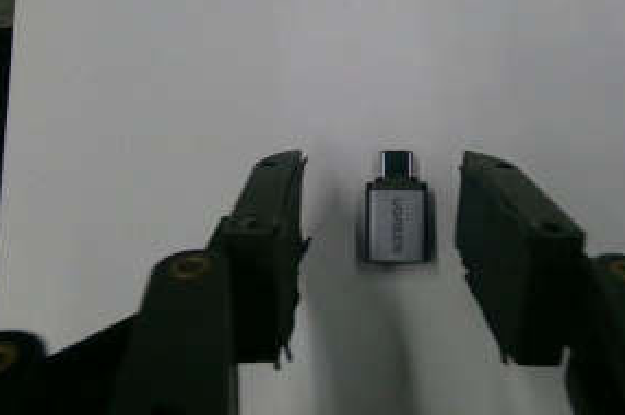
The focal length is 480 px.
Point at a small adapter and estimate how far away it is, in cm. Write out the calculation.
Position in the image: (396, 191)
Edges: (397, 151), (397, 263)
Apparent size = 263 - 151 = 112 px
Physical size ~ 2.6 cm
Depth = focal length * physical size / apparent size = 480 * 2.6 / 112 = 11.1 cm
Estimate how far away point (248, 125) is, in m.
0.12
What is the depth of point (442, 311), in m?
0.11
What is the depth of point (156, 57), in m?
0.13
